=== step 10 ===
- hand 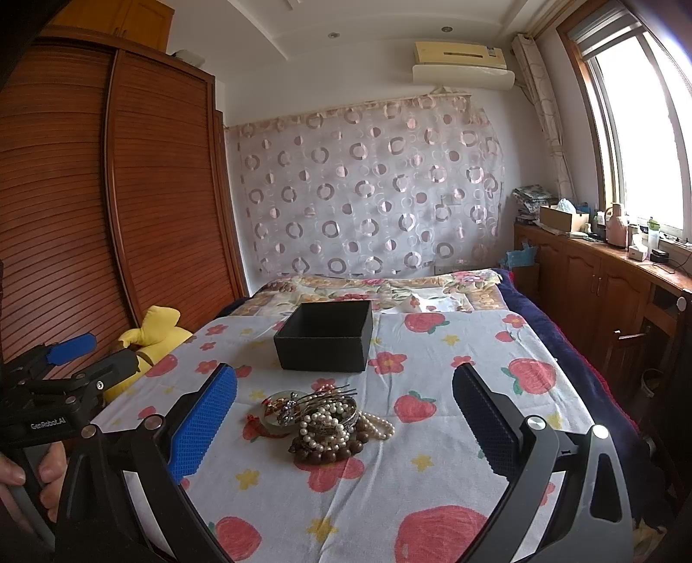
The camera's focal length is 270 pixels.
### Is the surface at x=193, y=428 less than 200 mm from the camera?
yes

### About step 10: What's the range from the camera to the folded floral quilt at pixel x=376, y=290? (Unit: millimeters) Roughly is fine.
roughly 1433 mm

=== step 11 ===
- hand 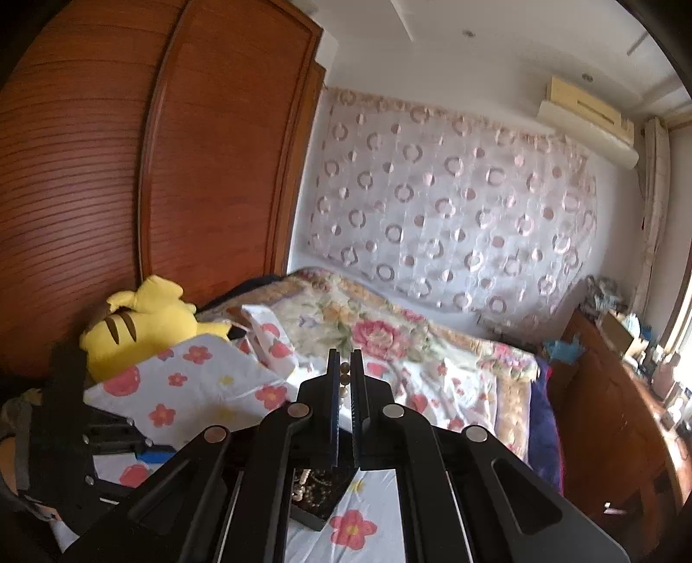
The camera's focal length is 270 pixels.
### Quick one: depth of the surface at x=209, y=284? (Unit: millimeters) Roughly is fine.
roughly 1057 mm

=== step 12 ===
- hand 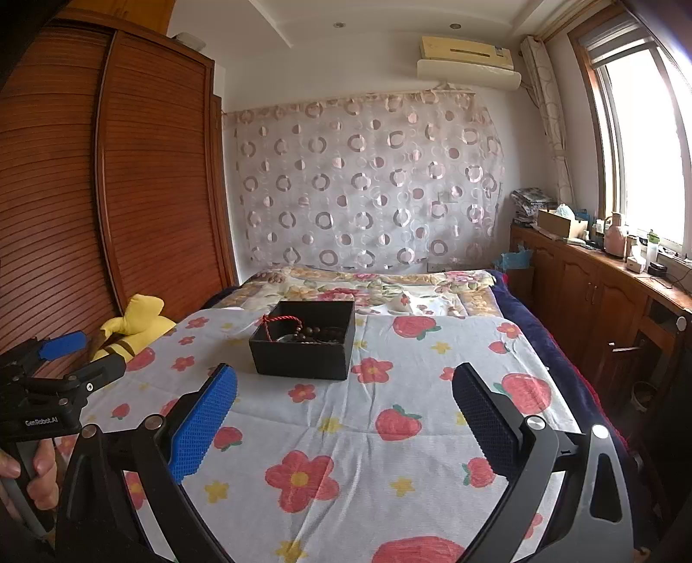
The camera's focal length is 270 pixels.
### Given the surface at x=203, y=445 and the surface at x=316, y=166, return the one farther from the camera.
the surface at x=316, y=166

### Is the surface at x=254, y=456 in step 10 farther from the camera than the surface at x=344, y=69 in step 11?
no

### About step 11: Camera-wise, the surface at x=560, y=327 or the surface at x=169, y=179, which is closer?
the surface at x=169, y=179

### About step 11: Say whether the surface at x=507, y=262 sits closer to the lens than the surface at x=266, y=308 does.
no

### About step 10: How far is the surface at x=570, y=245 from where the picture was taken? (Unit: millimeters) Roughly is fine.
roughly 1157 mm

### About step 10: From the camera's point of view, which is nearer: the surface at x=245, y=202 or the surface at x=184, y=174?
the surface at x=184, y=174

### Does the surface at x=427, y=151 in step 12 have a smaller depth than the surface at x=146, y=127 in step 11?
no

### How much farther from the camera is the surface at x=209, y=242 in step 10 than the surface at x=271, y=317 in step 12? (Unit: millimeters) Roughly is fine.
855 mm

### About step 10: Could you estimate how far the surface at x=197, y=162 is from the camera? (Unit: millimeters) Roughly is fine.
roughly 1101 mm

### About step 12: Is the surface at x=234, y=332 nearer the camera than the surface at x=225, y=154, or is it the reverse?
the surface at x=234, y=332

